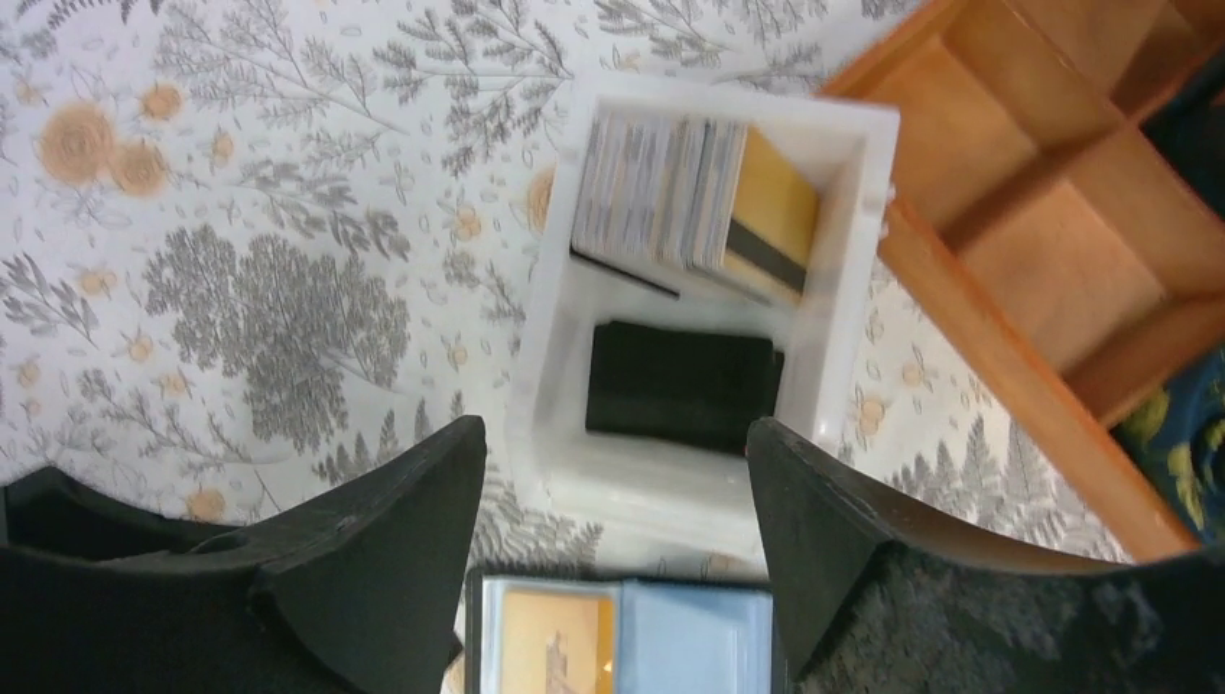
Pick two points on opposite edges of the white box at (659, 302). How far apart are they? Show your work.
Actual size ≈ 11.9 cm
Edges: (533, 278), (858, 341)
Size in pixels = √((858 - 533)² + (341 - 278)²) = 331 px
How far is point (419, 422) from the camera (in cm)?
31.7
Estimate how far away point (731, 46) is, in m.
0.305
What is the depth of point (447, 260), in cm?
31.8
